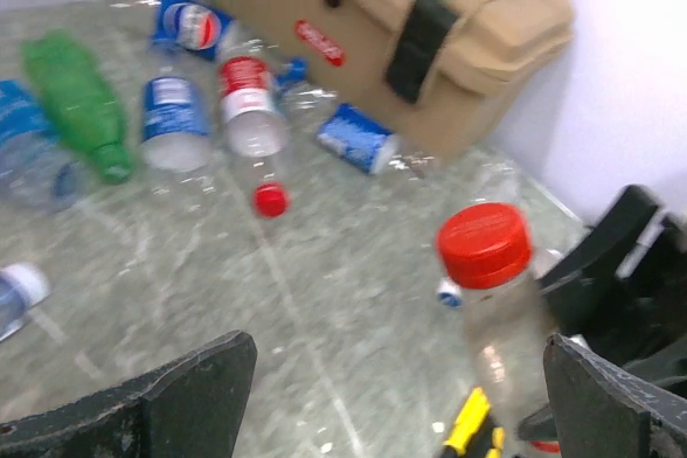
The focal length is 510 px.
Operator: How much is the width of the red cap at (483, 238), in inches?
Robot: Probably around 1.4 in.
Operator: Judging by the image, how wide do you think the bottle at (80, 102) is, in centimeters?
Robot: roughly 5.8 cm
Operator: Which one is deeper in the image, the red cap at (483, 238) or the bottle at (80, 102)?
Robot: The bottle sits farther back.
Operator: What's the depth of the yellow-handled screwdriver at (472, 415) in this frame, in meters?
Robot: It's about 0.466 m away.
